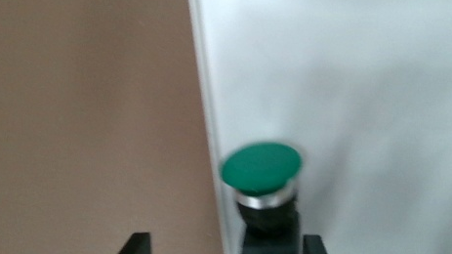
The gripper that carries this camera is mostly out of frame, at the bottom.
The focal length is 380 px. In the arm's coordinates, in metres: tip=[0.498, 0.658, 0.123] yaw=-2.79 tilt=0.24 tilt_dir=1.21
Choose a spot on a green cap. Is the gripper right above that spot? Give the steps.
Green cap: pixel (262, 167)
Where the gripper would land: (247, 199)
Gap right in the picture ~ 0.007 m
Gap up in the picture ~ 0.012 m
Picture right, in the arm's axes = (cos(yaw), sin(yaw)) = (cos(-2.79), sin(-2.79)) = (-0.939, -0.344)
Picture up, in the arm's axes = (-sin(yaw), cos(yaw)) = (0.344, -0.939)
Move = gap right * picture right + gap up * picture up = 0.007 * (-0.939, -0.344) + 0.012 * (0.344, -0.939) = (-0.002, -0.014) m
New position = tip + move = (0.498, 0.658) + (-0.002, -0.014) = (0.496, 0.644) m
Length of the move = sqrt((-0.002)**2 + (-0.014)**2) = 0.014 m
Lined up (within 0.02 m)? 0.014 < 0.02, so yes
